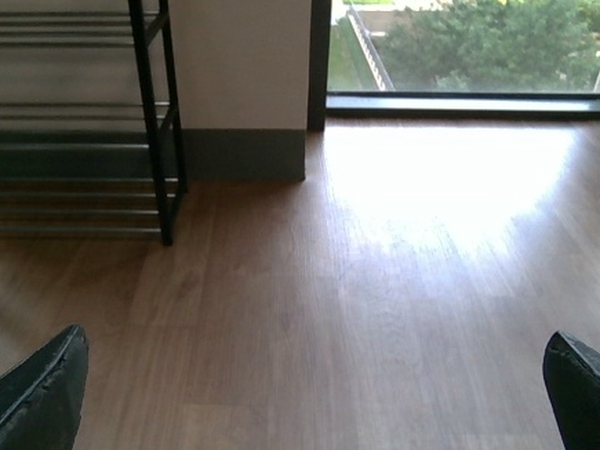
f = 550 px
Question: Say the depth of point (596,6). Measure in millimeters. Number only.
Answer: 1422

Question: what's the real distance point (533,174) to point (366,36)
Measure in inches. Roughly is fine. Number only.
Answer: 22

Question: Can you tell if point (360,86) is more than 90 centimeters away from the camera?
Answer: Yes

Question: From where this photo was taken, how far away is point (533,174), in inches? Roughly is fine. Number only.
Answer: 49

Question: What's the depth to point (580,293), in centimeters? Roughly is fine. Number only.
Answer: 91

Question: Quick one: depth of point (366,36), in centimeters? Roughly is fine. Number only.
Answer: 144

